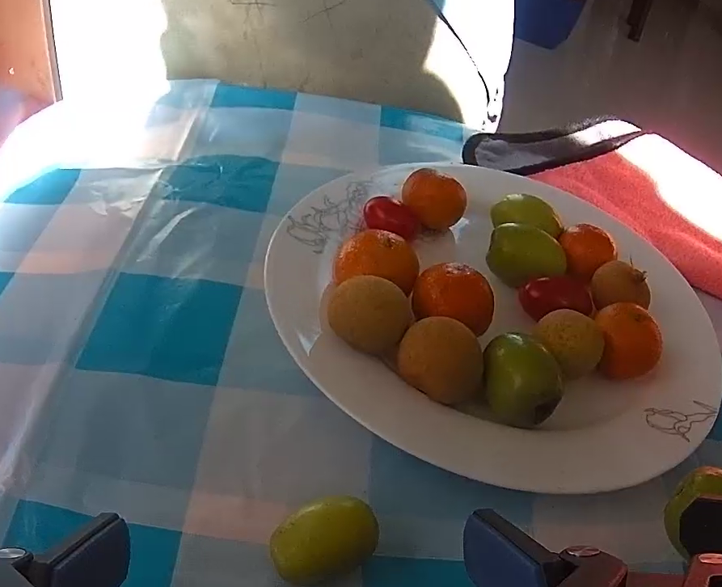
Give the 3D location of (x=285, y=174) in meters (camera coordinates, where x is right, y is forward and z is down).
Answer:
(-0.040, 0.327, -0.066)

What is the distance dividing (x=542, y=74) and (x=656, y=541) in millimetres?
1516

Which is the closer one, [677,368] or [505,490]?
[505,490]

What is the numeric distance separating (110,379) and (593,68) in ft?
5.788

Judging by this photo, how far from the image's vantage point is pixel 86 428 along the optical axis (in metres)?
0.188

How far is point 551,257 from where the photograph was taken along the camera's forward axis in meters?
0.256

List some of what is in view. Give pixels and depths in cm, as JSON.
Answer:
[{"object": "checked tablecloth", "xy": [154, 334], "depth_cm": 22.4}]

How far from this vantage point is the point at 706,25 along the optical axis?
2.737 meters

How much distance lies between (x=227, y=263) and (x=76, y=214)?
9.2 cm

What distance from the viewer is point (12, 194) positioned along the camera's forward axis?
293 mm

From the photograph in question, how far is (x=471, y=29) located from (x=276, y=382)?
0.914 ft

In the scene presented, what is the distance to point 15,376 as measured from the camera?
20.0cm

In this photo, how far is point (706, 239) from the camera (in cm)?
30.8

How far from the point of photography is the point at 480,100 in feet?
1.347

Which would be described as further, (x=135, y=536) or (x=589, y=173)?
(x=589, y=173)

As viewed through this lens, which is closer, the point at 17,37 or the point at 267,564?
the point at 267,564

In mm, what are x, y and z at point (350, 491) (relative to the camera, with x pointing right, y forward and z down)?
(-3, 184, 63)

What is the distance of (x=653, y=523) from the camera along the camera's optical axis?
0.186 m
